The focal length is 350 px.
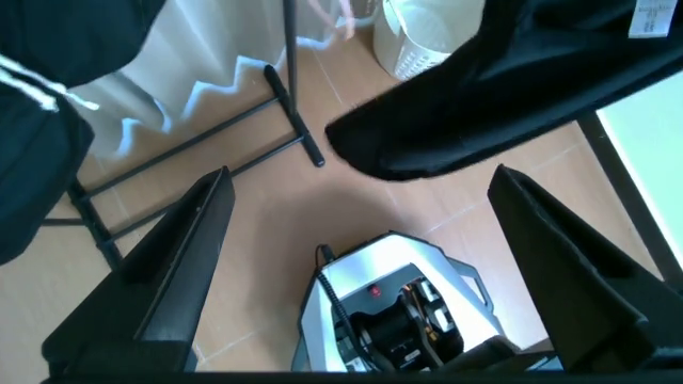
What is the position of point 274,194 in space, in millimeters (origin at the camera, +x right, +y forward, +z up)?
(-227, 1246, -13)

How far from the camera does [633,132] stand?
1.249m

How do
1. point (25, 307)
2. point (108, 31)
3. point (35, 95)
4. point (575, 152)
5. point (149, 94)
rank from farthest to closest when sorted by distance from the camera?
point (575, 152) → point (25, 307) → point (149, 94) → point (108, 31) → point (35, 95)

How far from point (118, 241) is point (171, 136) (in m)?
0.399

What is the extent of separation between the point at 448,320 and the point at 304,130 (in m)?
0.780

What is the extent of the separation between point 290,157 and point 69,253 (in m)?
0.803

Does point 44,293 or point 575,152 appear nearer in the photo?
point 44,293

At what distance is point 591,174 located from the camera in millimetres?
1389

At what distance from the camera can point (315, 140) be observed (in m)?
1.276

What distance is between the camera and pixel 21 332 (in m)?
1.121

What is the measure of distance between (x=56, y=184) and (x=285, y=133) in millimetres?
799

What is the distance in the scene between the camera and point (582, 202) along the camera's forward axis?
4.518 feet

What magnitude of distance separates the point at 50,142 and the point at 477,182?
1.262m

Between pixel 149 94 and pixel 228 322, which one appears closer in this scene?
pixel 149 94

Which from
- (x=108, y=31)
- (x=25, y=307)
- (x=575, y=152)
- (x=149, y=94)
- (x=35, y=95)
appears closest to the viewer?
(x=35, y=95)

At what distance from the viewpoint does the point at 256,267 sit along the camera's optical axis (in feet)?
4.007

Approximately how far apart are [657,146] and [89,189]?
6.414 ft

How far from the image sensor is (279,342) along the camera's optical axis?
1.210 m

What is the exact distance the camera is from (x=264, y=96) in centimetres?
126.8

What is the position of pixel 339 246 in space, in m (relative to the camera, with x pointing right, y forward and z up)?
(0.004, 1.260, -0.201)

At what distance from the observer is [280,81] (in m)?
1.256

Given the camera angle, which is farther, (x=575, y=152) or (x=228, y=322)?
(x=575, y=152)

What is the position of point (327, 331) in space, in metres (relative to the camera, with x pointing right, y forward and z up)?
(-0.032, 0.966, -0.388)
